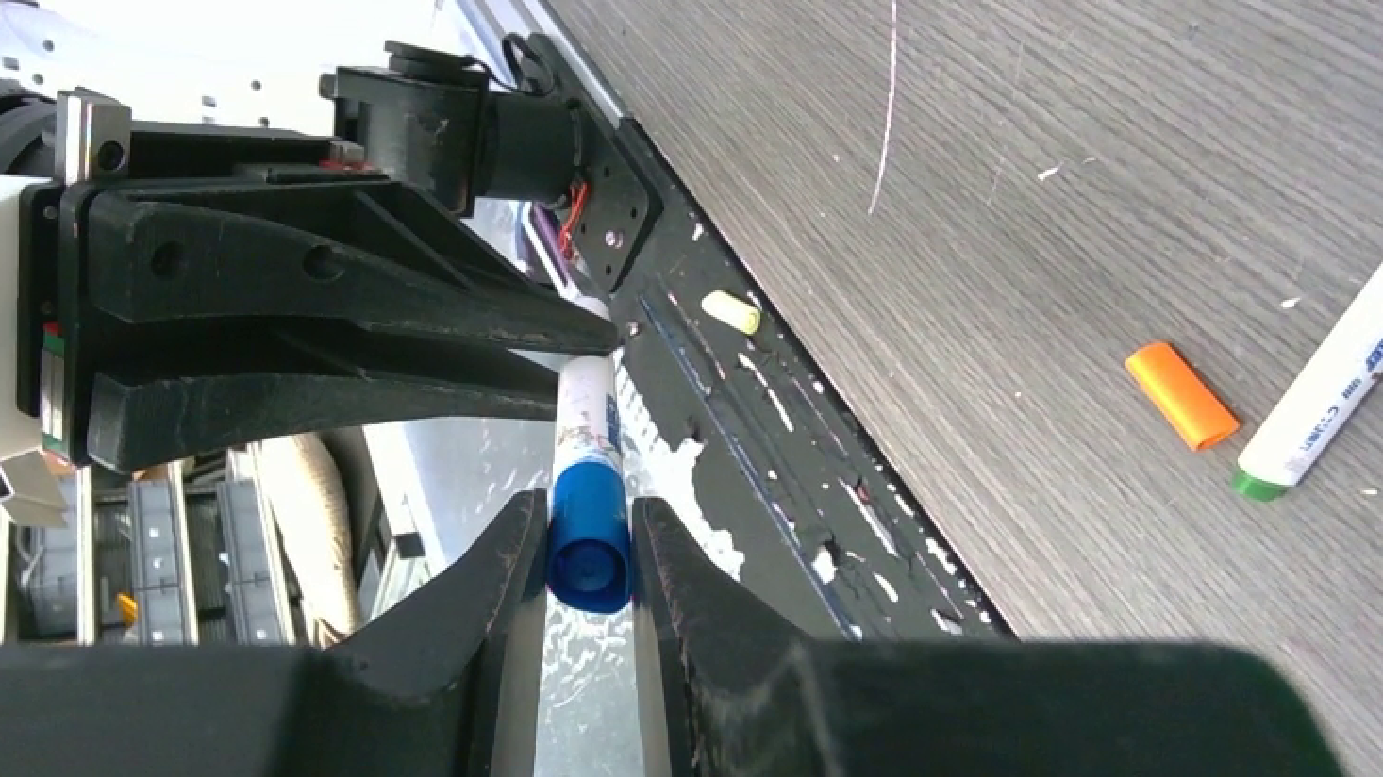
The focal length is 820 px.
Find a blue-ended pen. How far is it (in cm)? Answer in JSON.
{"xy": [587, 530], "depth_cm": 13.4}
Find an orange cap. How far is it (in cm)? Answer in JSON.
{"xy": [1193, 412], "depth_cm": 21.8}
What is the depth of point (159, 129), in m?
0.176
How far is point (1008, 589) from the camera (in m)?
0.277
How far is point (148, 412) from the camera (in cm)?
16.7
